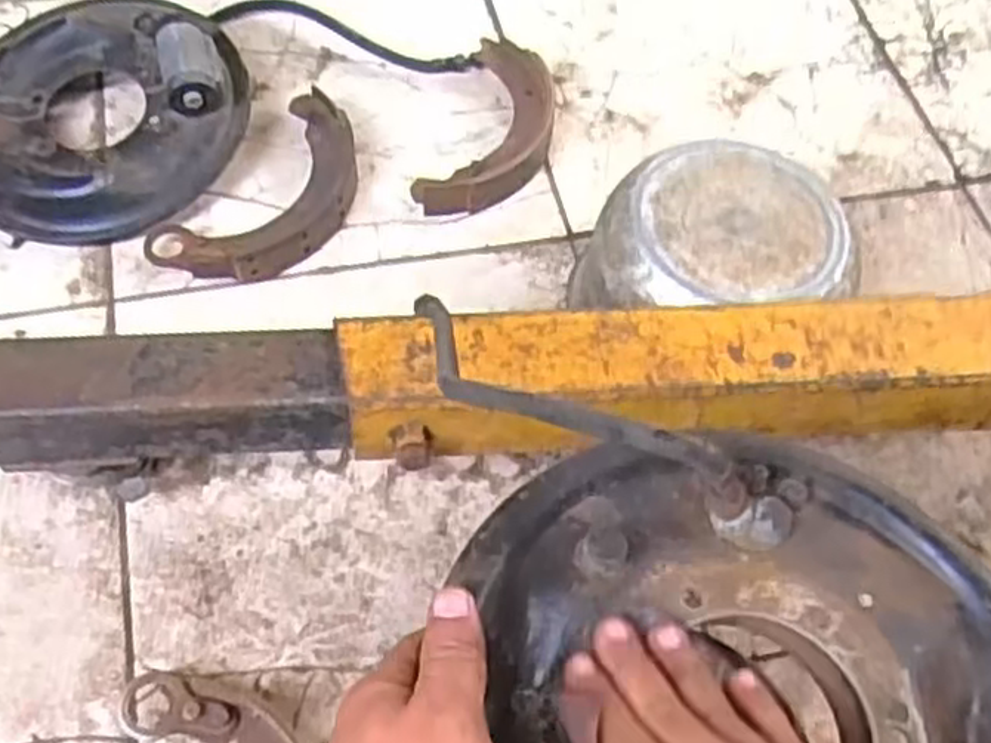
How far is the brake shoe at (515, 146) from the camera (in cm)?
96.3
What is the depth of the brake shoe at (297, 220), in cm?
91.1
